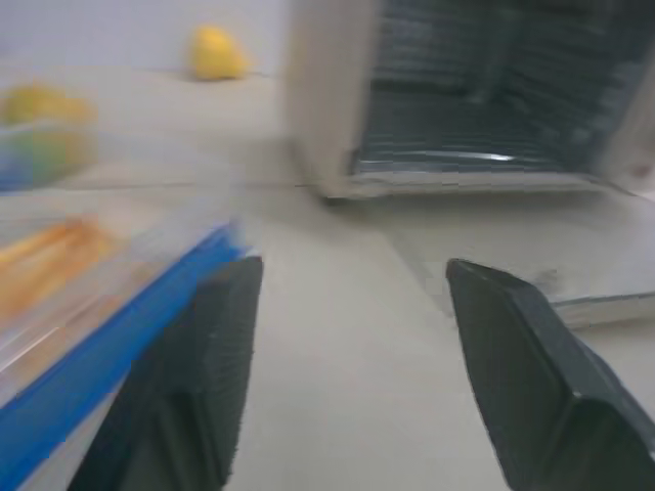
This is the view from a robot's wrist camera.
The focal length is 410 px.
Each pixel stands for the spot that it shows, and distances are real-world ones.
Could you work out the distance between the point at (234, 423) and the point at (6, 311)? Somewhere around 160 millimetres.
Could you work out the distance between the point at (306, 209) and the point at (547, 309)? Somewhere around 228 millimetres.
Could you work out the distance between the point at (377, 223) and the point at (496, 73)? Somewhere around 305 millimetres.
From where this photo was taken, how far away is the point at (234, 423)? Looks like 75 millimetres.
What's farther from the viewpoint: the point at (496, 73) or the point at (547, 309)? It's the point at (496, 73).
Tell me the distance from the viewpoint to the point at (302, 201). Estimated at 298 millimetres.
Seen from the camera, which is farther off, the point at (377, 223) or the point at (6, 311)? Looks like the point at (377, 223).
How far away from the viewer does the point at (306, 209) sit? It's roughly 290 millimetres from the lens.
